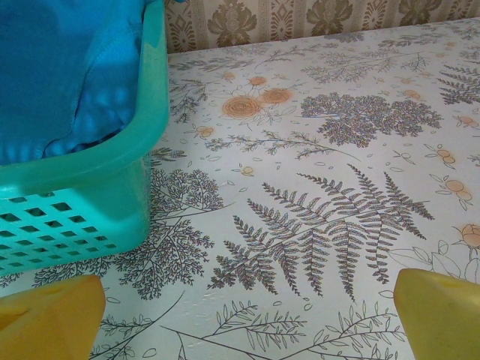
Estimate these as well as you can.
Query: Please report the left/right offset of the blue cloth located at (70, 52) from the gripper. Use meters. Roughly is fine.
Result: 0.19 m left.
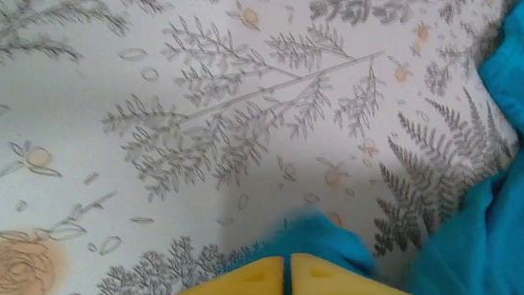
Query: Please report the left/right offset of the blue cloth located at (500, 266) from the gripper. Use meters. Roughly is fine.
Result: 0.14 m right.
